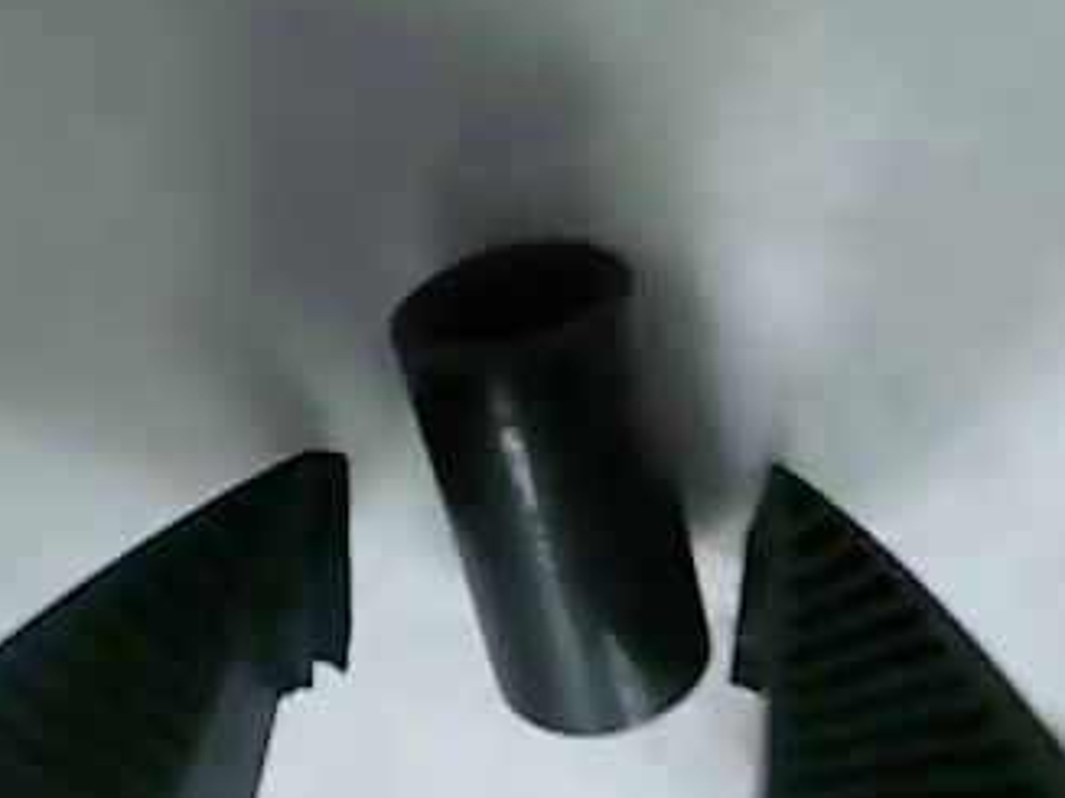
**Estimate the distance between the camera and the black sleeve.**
That's 108 mm.

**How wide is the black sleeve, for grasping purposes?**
It measures about 17 mm.

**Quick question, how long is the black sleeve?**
Roughly 39 mm at its longest.

